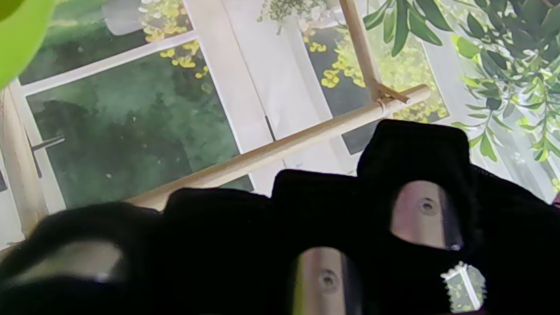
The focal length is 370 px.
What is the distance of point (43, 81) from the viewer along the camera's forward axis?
1.450 feet

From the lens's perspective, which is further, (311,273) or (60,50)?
(60,50)

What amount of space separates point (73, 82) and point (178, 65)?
0.408 ft

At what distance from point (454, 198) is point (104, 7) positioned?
0.48 meters

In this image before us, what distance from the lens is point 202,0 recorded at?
46.4 cm

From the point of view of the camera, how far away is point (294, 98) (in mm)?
480

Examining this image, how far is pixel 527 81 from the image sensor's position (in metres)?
0.56

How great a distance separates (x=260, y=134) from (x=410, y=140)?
0.38m

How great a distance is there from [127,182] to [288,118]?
0.692ft

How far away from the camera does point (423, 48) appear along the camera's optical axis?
1.736 ft

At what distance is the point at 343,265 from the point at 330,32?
1.495 feet

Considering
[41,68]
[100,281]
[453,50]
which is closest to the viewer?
[100,281]

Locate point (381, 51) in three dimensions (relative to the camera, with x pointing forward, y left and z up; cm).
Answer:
(51.2, -14.4, 15.0)

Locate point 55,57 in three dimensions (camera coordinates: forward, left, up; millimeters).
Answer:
(442, 267, 120)

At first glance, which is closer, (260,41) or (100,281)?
(100,281)

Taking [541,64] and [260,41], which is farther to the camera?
[541,64]

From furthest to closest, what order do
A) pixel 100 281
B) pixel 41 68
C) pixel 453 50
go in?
pixel 453 50, pixel 41 68, pixel 100 281

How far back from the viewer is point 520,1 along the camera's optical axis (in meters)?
0.54

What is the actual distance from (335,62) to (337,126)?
0.20 metres

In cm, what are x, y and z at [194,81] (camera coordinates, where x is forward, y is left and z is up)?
(46.1, 10.6, 9.5)

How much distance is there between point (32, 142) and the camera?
17.50 inches

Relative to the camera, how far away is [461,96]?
539 mm

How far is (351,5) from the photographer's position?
0.33 m
